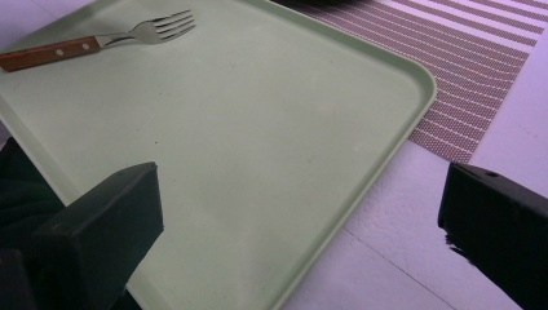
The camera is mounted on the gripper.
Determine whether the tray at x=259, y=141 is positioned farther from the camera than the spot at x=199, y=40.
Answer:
no
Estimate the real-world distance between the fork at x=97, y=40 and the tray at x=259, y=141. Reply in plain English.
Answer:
It's about 22.1 centimeters.
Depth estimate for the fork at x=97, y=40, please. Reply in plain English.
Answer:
Looks like 29.6 centimeters.
